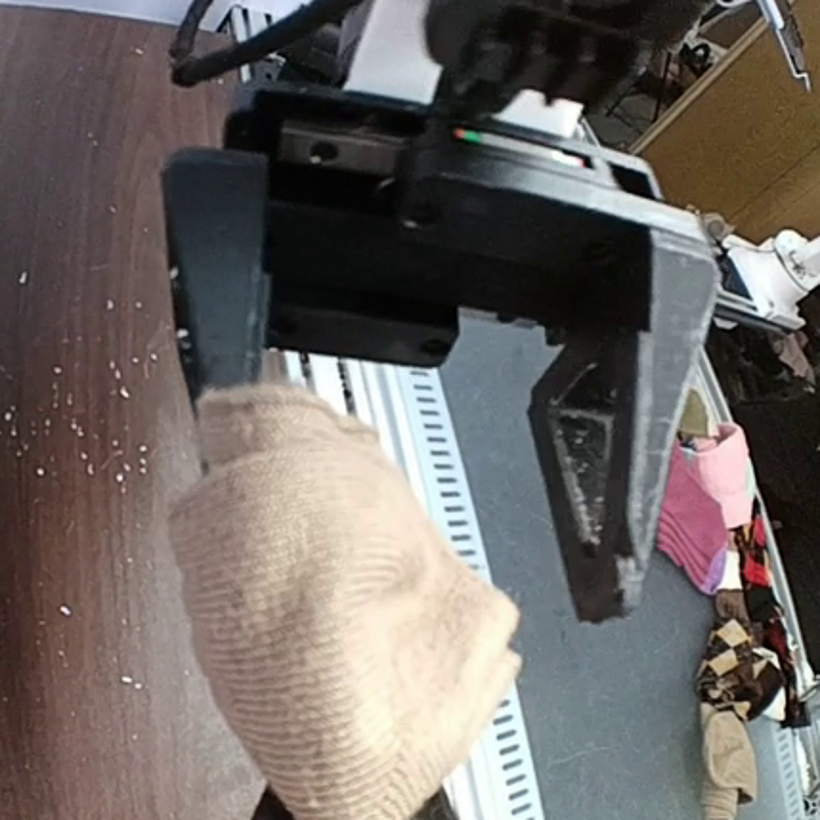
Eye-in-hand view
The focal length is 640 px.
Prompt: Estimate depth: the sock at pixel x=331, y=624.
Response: 6.9 centimeters

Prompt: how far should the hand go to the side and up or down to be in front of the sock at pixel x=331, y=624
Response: Left 0.3 centimeters; up 3.9 centimeters

